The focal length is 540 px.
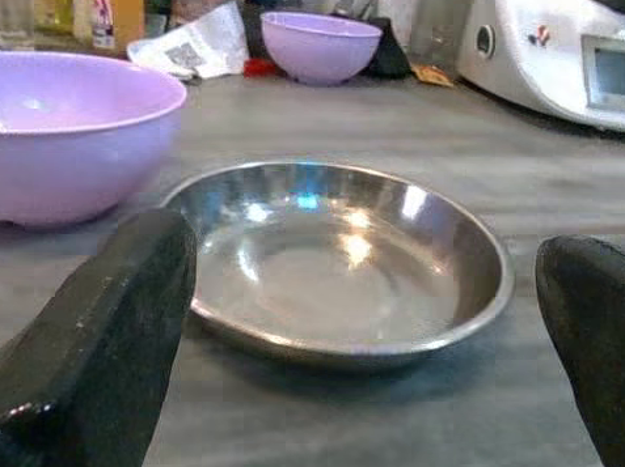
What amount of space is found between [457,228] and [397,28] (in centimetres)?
53.9

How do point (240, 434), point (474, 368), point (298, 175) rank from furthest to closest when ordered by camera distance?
1. point (298, 175)
2. point (474, 368)
3. point (240, 434)

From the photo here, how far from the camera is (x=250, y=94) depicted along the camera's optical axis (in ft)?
1.782

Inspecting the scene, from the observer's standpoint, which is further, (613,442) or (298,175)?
(298,175)

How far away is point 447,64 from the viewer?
29.03 inches

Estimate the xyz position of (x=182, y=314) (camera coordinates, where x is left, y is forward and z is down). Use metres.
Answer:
(0.023, 0.098, 0.014)

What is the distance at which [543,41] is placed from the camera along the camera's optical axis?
54.8 cm

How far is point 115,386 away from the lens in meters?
0.068

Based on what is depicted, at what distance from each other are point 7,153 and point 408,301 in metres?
0.180

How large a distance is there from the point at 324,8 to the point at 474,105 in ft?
0.851

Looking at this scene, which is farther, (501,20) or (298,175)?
(501,20)

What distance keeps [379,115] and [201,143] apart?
0.660ft

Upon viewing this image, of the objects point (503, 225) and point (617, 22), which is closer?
point (503, 225)

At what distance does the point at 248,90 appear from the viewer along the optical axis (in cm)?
55.7

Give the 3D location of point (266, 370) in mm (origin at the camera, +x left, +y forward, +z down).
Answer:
(17, 205, 52)

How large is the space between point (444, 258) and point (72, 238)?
7.23 inches

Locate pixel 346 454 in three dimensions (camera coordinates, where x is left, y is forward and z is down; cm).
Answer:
(-1.1, 17.7, 7.2)

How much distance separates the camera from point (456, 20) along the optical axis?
28.16 inches

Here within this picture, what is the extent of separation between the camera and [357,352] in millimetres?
174

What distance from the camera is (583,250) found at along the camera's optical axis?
0.088 m

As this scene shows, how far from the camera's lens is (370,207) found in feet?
0.962

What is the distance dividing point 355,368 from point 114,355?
0.133m

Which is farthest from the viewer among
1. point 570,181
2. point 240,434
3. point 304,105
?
point 304,105
